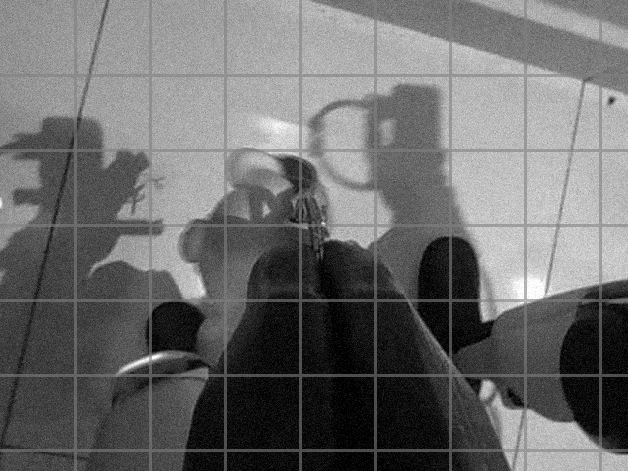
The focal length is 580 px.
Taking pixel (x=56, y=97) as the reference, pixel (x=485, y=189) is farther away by 11.6 cm.
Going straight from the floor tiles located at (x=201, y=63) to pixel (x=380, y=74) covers 20.6 cm.
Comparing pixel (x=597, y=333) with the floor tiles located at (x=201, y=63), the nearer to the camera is pixel (x=597, y=333).
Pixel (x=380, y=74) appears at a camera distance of 66.9 cm.
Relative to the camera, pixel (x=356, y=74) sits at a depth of 66.3 cm.
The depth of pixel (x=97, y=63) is 59.7 cm.
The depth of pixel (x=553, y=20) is 60.7 cm.
